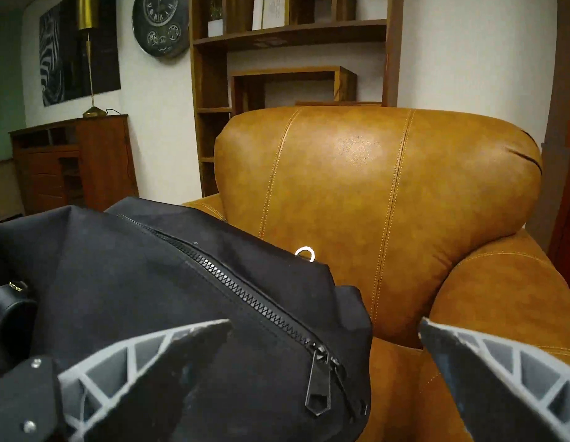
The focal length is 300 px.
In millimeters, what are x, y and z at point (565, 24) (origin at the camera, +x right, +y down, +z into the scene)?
(1152, -861, 937)

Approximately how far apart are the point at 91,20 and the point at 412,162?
8.914 ft

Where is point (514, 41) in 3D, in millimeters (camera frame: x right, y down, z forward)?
(1047, -862, 1174)

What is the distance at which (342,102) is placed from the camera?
138.7cm

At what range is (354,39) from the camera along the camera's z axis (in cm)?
148.7

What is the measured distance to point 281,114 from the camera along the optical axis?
2.609 ft

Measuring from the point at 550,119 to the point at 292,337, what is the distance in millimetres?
1646

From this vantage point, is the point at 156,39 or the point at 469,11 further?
the point at 156,39

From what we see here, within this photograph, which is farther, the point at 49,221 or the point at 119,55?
the point at 119,55

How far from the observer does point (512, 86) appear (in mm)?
1239

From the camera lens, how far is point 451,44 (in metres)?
1.322

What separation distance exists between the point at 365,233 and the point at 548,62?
55.34 inches

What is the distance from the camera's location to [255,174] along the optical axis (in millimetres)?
751

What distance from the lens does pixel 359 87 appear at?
1.609 metres

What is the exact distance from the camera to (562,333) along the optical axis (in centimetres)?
29.0

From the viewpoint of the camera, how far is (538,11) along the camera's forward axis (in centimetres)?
107.5

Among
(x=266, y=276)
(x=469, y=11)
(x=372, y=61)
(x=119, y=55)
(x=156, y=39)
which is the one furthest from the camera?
(x=119, y=55)

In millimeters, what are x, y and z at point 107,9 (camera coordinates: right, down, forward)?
(-1464, -1712, 2246)

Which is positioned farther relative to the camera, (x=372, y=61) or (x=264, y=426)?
(x=372, y=61)

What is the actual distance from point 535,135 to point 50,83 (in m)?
4.169

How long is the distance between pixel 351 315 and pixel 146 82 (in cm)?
262.3

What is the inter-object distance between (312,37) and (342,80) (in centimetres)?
33.6

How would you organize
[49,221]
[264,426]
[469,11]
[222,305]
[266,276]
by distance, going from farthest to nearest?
[469,11]
[49,221]
[266,276]
[222,305]
[264,426]
